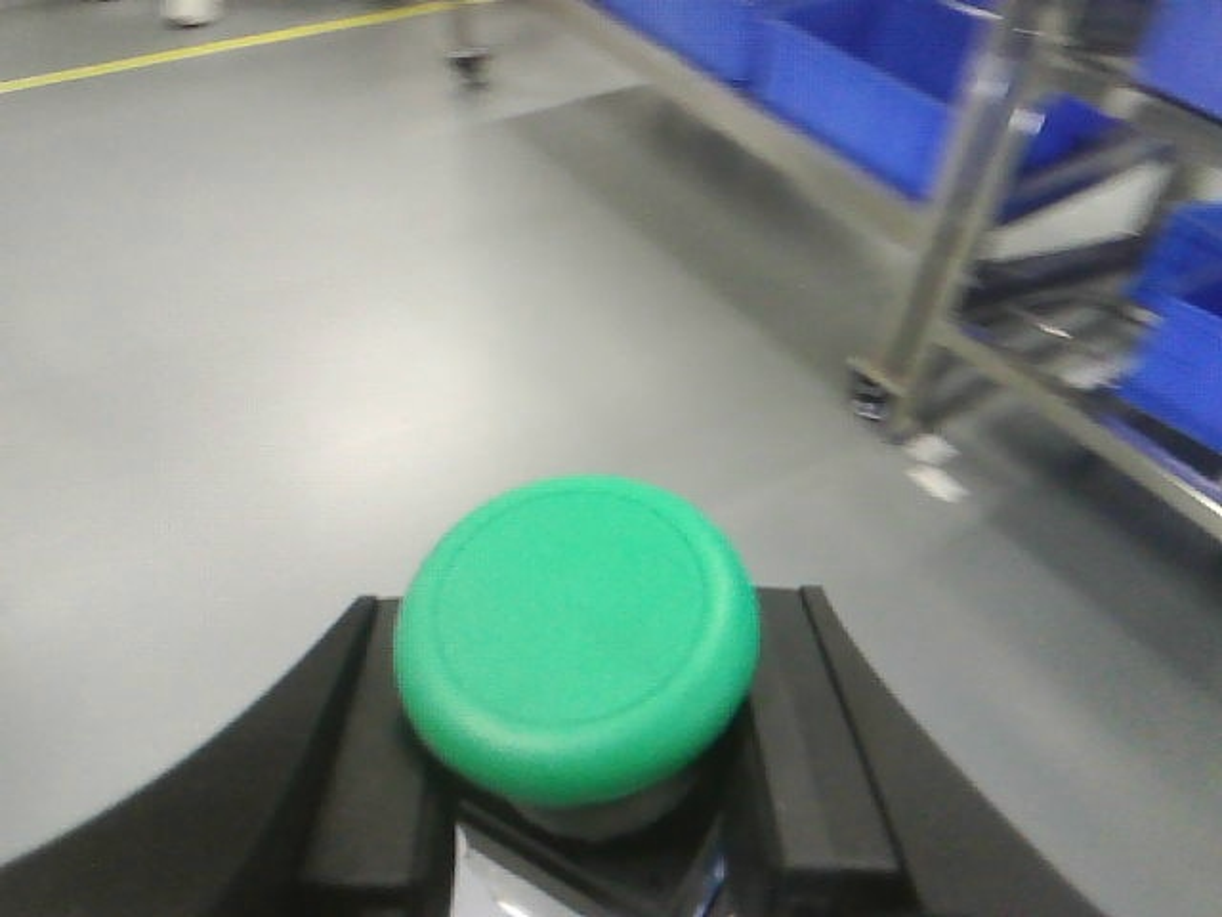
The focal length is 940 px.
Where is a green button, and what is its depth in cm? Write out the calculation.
Location: (579, 631)
Endpoints: (396, 641), (757, 641)
Size in pixels = 757 - 396 = 361 px
Real size ~ 3.8 cm
Distance from the camera = focal length * real size / size in pixels = 940 * 3.8 / 361 = 9.9 cm
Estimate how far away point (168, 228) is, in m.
1.95
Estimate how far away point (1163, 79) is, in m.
1.04
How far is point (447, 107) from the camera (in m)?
2.40
